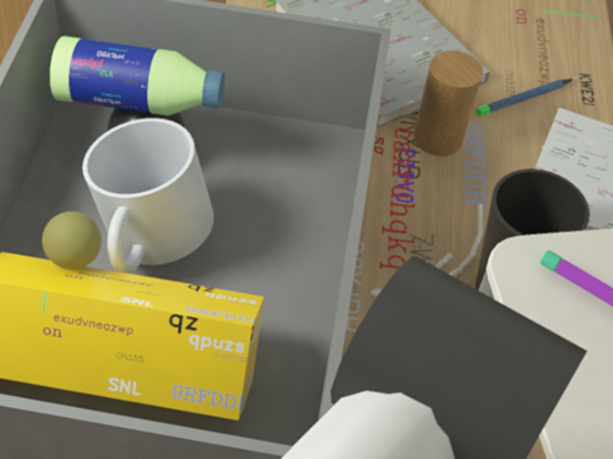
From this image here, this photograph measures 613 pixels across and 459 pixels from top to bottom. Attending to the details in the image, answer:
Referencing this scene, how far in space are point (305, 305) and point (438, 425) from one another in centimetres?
41.8

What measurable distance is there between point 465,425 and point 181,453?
27.5 cm

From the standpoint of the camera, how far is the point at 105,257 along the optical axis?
31.79 inches

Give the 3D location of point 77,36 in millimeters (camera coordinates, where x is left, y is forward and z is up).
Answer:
(206, 881, 174)

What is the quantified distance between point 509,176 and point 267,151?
0.24 m

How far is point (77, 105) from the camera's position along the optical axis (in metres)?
0.91

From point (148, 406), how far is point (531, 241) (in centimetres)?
32.1

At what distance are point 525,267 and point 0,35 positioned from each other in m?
0.64

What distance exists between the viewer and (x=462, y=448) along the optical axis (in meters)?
0.38

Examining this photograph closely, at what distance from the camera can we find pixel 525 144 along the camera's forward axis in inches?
36.48

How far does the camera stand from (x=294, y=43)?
2.787 feet

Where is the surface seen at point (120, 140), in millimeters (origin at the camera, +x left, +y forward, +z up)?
(149, 784, 71)

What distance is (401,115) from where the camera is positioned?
93.7cm

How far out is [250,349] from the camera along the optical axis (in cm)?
67.1

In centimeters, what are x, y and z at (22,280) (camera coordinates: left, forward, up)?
(19.8, 68.0, -3.6)

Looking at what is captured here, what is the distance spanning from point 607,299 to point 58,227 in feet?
1.25

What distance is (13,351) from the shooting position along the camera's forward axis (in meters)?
0.68

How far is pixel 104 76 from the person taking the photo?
78.2cm
